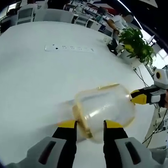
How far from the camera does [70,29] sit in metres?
0.48

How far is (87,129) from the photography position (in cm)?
10.6

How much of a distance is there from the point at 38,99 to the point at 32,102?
0.02m

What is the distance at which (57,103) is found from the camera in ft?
0.58

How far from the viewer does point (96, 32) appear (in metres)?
0.75

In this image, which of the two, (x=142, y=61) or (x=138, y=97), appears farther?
(x=142, y=61)

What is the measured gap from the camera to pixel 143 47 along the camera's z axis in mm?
375

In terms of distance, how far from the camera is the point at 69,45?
339mm

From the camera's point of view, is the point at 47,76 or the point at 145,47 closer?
the point at 47,76

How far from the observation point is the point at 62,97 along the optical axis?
192mm

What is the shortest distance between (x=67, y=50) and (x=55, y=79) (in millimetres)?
171

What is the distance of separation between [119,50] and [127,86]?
40.2cm

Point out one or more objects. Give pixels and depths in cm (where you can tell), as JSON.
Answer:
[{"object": "white table", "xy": [21, 80]}, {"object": "yellow latch", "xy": [82, 120], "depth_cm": 11.1}, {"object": "leafy potted plant", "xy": [133, 38], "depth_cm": 39.1}, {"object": "white power strip", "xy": [69, 48], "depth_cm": 32.2}, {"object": "clear plastic container", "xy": [106, 107]}]

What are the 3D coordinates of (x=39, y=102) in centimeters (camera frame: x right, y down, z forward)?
(-11.2, 4.6, 15.6)

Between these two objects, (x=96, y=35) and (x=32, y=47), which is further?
(x=96, y=35)

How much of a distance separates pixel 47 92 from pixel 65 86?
0.05 metres

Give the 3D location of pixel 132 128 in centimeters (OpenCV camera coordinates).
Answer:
(20.0, 19.0, 22.2)

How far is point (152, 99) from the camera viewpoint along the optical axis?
0.458ft
